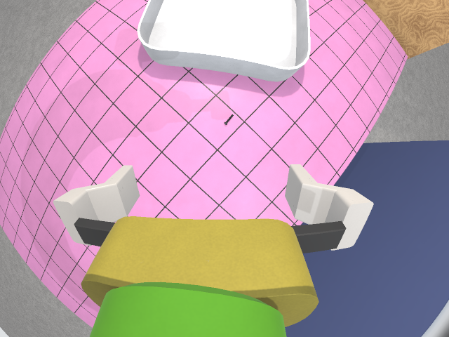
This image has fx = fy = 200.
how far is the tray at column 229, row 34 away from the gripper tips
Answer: 25.8 cm.
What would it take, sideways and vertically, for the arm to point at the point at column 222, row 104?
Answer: Right by 0.5 cm / up by 2.3 cm.
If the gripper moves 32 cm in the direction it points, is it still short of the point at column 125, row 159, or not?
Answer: Nope.
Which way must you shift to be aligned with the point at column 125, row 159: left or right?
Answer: Left.
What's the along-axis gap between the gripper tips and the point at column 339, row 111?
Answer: 19.4 cm.
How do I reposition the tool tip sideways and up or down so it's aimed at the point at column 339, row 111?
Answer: Right by 20.3 cm / up by 2.0 cm.
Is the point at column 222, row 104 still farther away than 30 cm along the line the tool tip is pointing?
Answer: Nope.
